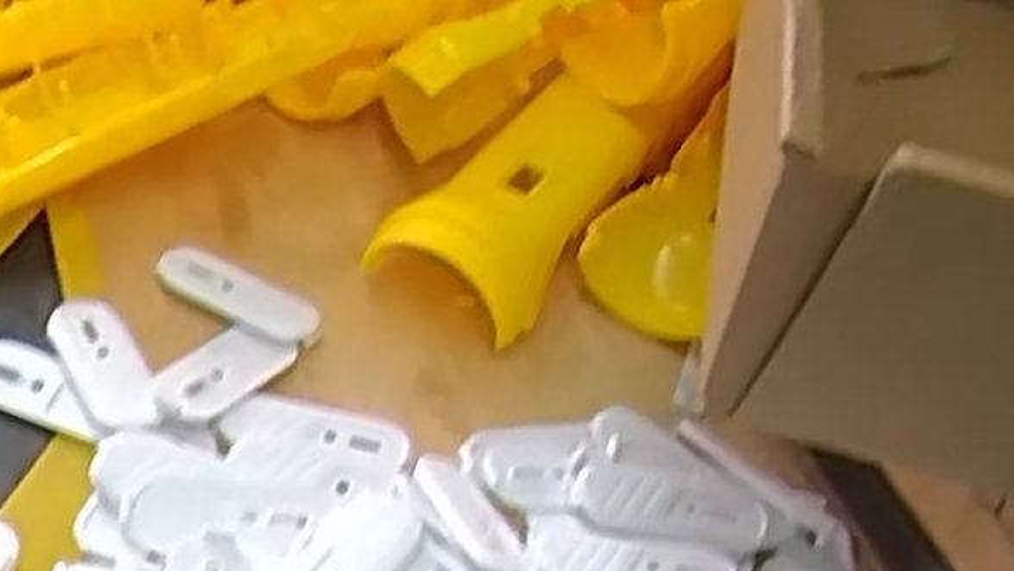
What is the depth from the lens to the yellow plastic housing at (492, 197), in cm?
39.1
